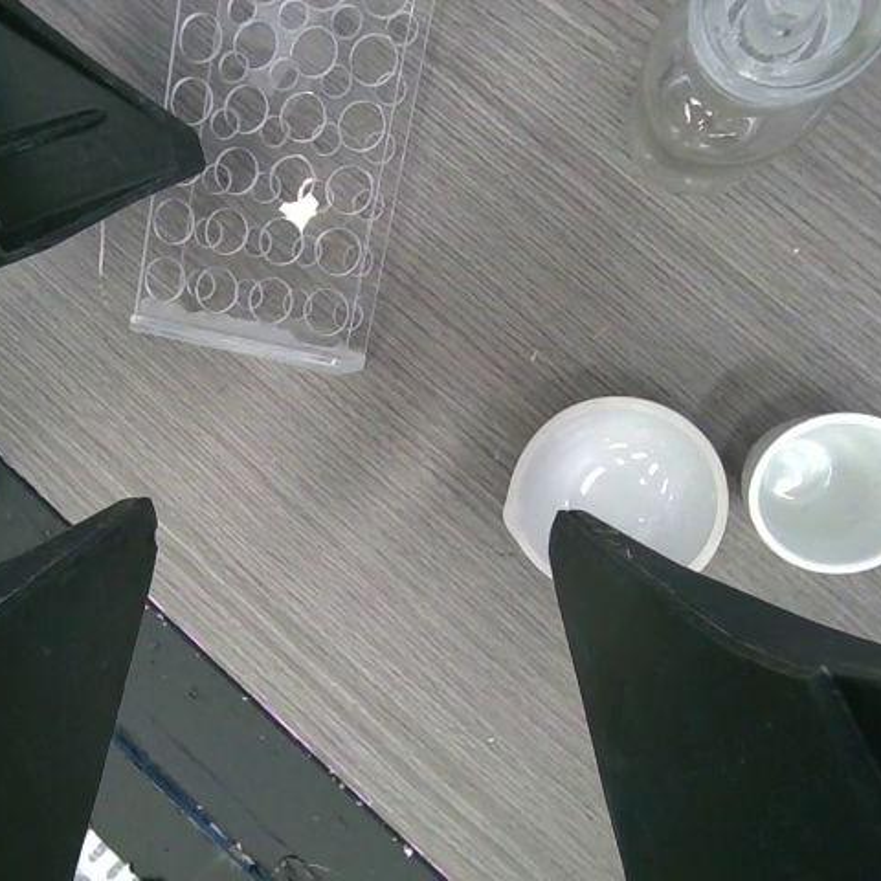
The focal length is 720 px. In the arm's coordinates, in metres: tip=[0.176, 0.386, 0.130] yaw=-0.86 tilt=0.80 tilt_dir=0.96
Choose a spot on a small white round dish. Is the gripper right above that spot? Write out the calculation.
Small white round dish: pixel (626, 459)
Going straight down, the gripper lands at: (434, 458)
Error right in the picture ≈ 0.064 m
Error up in the picture ≈ 0.003 m
Picture right, in the arm's axes = (cos(yaw), sin(yaw)) = (cos(-0.86), sin(-0.86)) = (0.652, -0.758)
Picture up, in the arm's axes = (-sin(yaw), cos(yaw)) = (0.758, 0.652)
Move = error right × picture right + error up × picture up = 0.064 × (0.652, -0.758) + 0.003 × (0.758, 0.652) = (0.044, -0.047) m
Goal = tip + move = (0.176, 0.386) + (0.044, -0.047) = (0.220, 0.339) m
Distance to move = √(0.044² + (-0.047)²) = 0.064 m
Lined up (within 0.02 m)? 0.064 ≥ 0.02, so no
